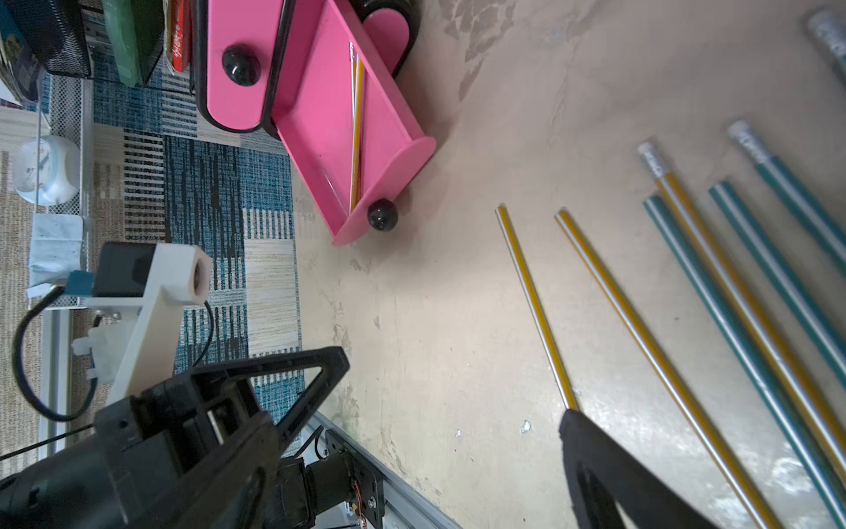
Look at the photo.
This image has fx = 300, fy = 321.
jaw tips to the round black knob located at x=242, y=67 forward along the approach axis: 247 millimetres.
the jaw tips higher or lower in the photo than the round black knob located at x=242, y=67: Lower.
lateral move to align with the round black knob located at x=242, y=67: Left: 160 millimetres.
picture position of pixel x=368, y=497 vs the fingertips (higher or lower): Lower.
